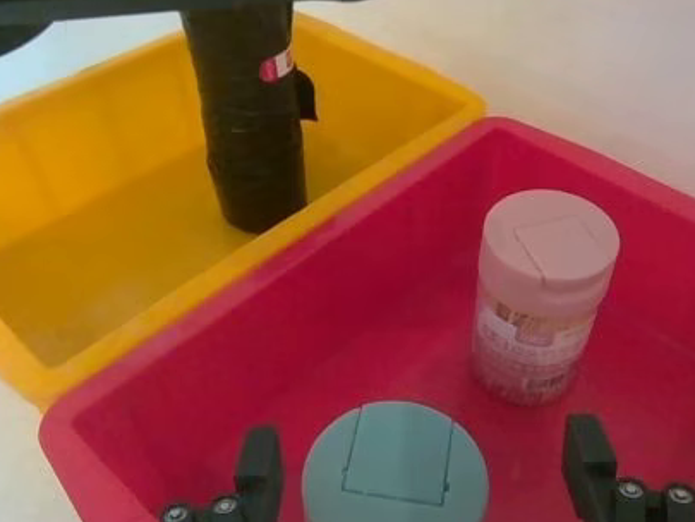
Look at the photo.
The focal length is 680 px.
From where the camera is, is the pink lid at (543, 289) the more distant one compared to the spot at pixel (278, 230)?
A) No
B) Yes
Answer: A)
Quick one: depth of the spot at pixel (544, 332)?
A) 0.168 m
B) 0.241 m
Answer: B)
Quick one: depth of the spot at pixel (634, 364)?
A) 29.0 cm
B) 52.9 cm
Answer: A)
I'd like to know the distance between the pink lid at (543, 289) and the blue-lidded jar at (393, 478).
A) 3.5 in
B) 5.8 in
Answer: A)
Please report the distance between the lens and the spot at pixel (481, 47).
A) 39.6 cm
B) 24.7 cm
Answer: A)
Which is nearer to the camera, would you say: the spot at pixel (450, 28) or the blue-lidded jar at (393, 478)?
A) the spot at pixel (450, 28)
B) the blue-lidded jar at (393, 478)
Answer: B)
